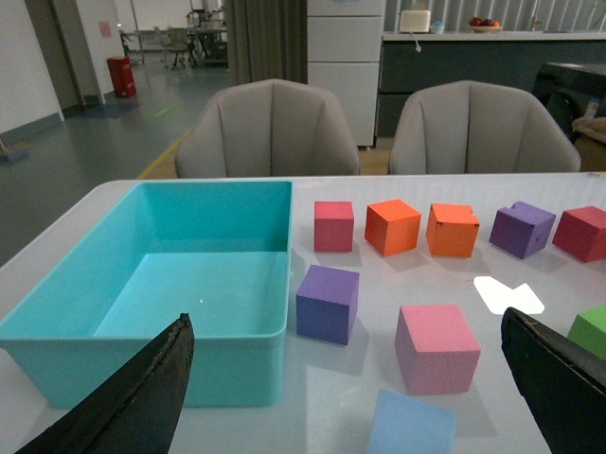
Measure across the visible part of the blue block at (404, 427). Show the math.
Actual size ≈ 5.5 cm
Endpoints: (374, 421), (453, 437)
Size in the image = √((453 − 374)² + (437 − 421)²) = 81 px
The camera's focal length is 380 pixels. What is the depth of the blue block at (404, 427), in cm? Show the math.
Depth = focal length × actual size / size in the image = 380 × 5.5 / 81 = 25.8 cm
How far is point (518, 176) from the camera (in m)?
0.850
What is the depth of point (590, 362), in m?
0.075
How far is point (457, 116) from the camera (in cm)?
102.5
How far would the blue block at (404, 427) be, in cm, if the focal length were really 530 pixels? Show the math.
Depth = focal length × actual size / size in the image = 530 × 5.5 / 81 = 36.0 cm
